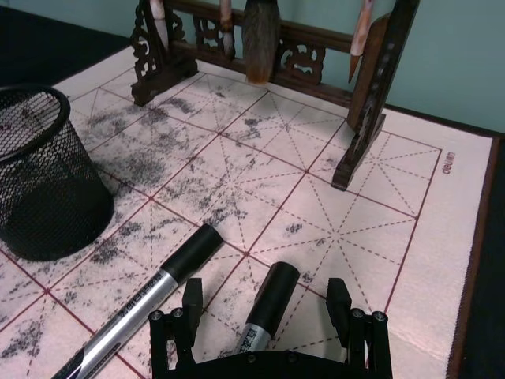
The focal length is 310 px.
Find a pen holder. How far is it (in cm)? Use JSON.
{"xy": [39, 182], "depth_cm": 19.0}
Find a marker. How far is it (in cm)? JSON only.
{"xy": [157, 290], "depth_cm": 20.0}
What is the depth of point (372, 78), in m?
0.233
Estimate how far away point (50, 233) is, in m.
0.215
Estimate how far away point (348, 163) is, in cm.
26.3
